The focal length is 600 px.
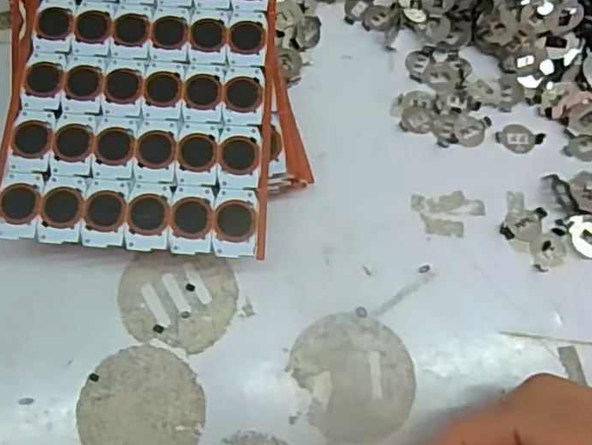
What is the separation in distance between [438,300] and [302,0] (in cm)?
17.3

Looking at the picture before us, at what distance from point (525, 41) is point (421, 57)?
5.1cm

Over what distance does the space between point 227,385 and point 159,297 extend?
0.049m

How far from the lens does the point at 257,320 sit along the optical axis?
0.281 m

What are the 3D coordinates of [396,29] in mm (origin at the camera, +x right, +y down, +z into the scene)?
(53, -105, 337)

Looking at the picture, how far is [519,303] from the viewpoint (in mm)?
302

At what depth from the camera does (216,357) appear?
0.273 m

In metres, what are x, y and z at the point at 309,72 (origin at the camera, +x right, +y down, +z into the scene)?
(0.006, -0.079, 0.322)

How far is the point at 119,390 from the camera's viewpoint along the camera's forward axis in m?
0.262

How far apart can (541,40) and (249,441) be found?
25.0 centimetres

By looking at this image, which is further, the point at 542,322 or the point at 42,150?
the point at 542,322

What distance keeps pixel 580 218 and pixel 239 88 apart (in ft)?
0.579

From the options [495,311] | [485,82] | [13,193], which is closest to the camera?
[13,193]

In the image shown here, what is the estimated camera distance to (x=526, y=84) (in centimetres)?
33.4

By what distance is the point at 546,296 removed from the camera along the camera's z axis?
305 mm

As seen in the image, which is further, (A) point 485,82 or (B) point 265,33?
(A) point 485,82

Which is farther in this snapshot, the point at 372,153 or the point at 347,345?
the point at 372,153

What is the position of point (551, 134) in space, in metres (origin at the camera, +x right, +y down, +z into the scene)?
(0.128, -0.045, 0.331)

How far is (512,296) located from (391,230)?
0.062m

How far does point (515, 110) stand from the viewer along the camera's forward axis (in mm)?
331

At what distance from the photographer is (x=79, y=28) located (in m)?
0.271

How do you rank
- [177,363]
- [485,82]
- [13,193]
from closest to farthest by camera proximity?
[13,193]
[177,363]
[485,82]

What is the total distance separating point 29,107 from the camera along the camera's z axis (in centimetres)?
25.3
